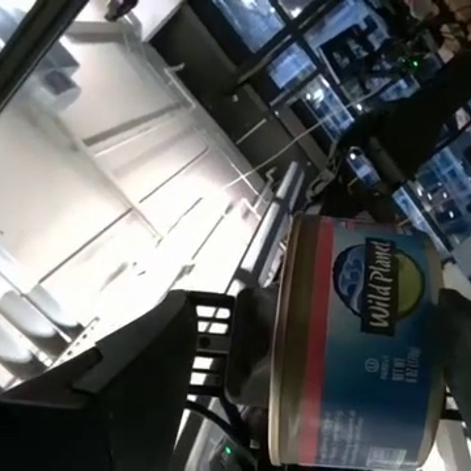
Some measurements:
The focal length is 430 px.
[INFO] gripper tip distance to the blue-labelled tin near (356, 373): 1.9 cm
